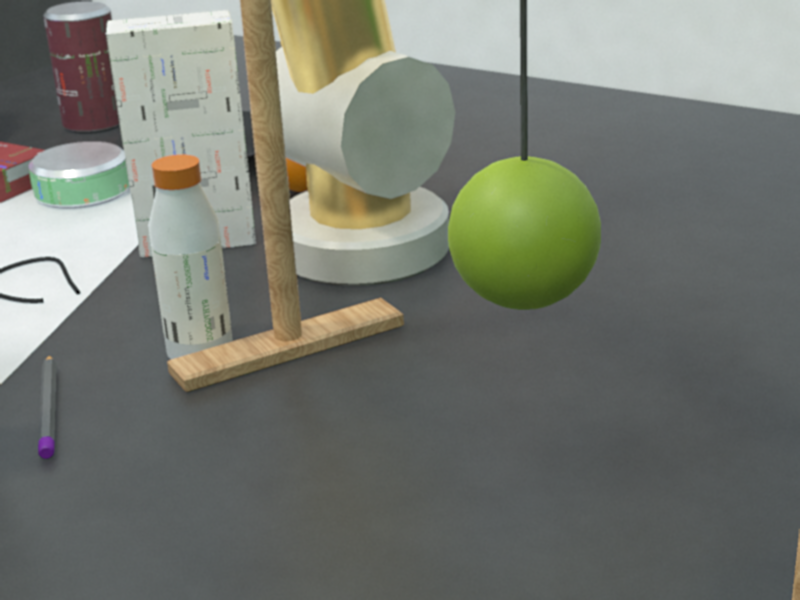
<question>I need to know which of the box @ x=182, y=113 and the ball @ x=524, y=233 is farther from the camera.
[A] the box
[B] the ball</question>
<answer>A</answer>
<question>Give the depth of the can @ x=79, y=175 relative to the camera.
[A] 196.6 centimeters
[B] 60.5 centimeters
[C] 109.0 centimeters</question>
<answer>C</answer>
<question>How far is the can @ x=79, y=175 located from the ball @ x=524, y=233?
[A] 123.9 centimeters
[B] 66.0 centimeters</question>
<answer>B</answer>
